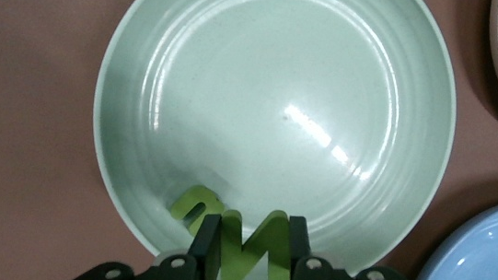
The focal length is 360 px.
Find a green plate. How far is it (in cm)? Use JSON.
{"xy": [275, 77], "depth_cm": 20.7}
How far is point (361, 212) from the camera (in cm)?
22.2
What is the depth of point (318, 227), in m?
0.22
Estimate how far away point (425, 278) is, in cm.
22.8
